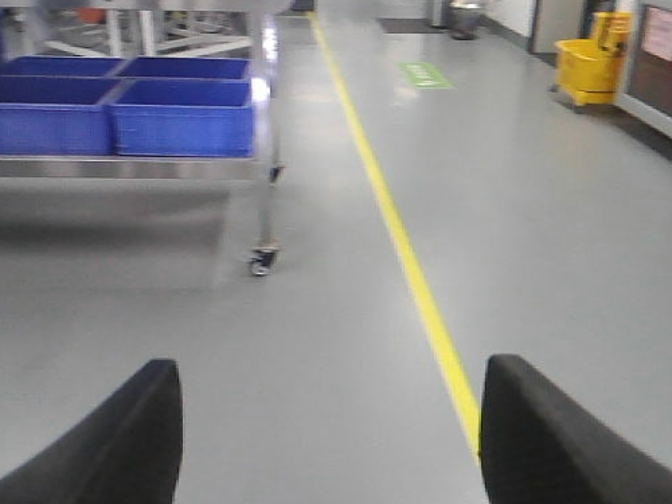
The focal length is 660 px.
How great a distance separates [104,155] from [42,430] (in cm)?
82.5

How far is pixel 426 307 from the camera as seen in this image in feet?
6.541

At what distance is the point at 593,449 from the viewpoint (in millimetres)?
92

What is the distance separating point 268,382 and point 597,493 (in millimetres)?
1630

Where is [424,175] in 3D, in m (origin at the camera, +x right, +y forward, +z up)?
(0.390, 2.925, 0.339)

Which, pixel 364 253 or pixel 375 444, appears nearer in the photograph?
pixel 375 444

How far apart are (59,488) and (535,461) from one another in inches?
2.67

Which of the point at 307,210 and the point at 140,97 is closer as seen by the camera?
the point at 140,97

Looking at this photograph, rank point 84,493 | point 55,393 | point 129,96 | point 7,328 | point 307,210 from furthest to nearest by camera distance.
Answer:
point 307,210 > point 129,96 > point 7,328 > point 55,393 > point 84,493

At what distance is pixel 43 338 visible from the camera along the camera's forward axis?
1811 millimetres

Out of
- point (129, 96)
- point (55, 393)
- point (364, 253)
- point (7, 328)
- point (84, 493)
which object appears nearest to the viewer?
point (84, 493)

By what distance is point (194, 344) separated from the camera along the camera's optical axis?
1803 millimetres

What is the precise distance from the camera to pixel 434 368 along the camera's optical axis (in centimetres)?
173.9

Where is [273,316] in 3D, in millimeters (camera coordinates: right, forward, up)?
(-181, 1926, -187)

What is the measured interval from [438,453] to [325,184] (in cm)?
152.8

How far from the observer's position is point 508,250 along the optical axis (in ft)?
7.645

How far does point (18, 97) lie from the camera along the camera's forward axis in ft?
7.124

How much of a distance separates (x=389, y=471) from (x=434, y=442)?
139 millimetres

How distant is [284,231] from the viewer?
240.2 centimetres

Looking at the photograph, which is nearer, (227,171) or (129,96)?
(227,171)

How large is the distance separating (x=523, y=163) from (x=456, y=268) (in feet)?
3.677

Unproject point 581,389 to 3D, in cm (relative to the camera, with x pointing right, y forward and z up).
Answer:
(61.7, 168.7, -34.5)

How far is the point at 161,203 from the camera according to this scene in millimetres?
2586
